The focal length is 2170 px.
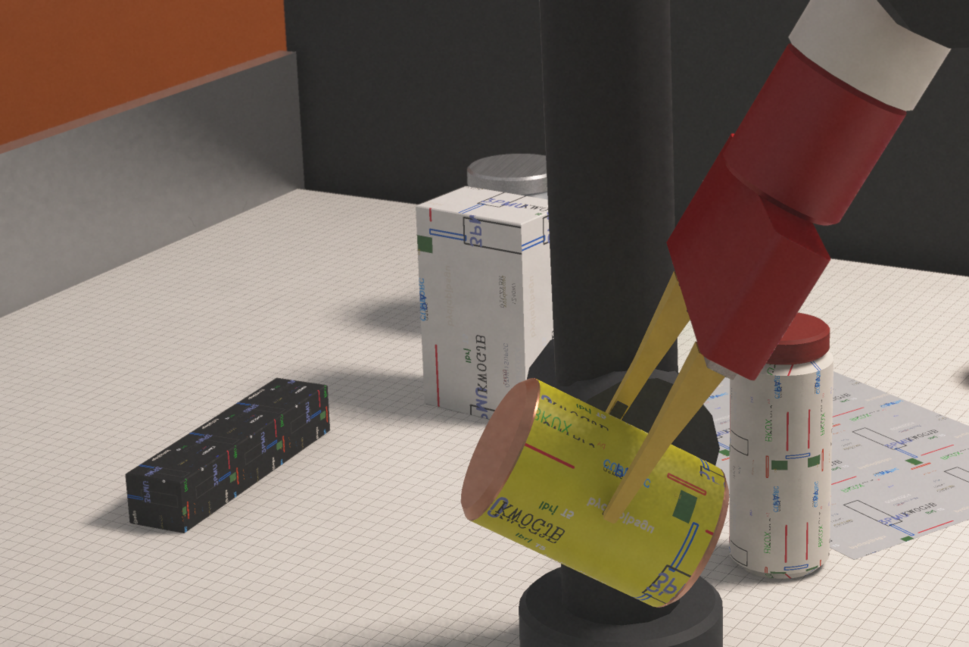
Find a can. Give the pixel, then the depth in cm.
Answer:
[568, 485], 99.9 cm

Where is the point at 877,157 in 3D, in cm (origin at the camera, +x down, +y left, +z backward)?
(-7.4, -17.4, -96.4)

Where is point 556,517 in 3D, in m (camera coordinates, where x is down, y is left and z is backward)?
(0.090, -0.033, -1.003)

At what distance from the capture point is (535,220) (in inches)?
59.18

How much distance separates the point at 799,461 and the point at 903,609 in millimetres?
104

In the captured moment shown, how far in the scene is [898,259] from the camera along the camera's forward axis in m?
1.884

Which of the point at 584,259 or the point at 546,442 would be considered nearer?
the point at 546,442

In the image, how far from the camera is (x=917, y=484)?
142.4 cm

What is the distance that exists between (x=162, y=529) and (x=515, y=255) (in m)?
0.308

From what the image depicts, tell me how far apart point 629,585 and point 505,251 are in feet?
1.680

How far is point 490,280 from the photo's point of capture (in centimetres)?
152.0

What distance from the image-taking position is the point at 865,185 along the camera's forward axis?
6.164 ft

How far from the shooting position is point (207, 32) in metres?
4.896

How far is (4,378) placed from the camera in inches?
65.88

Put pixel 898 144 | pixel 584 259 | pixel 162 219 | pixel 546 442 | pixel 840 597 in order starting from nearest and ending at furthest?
pixel 546 442 < pixel 584 259 < pixel 840 597 < pixel 898 144 < pixel 162 219

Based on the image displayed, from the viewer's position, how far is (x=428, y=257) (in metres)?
1.548

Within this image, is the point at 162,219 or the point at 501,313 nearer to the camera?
the point at 501,313

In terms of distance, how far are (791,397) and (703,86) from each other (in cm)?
72.0
